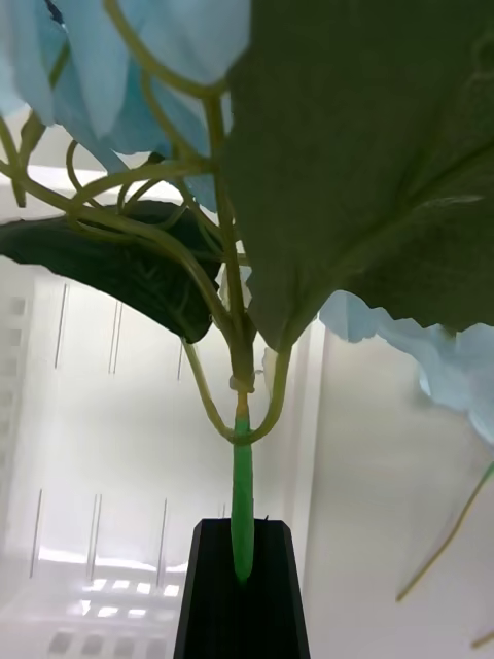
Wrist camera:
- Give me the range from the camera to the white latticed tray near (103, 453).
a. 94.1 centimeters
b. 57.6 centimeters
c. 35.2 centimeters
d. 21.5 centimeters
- c
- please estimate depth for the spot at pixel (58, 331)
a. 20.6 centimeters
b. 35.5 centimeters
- b
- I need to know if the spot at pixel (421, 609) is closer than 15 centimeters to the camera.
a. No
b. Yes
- a
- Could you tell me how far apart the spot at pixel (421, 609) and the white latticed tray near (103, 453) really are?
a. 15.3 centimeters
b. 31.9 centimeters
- b
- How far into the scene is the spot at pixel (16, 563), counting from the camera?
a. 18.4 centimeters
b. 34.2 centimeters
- b
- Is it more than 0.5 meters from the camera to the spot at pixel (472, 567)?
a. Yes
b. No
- b
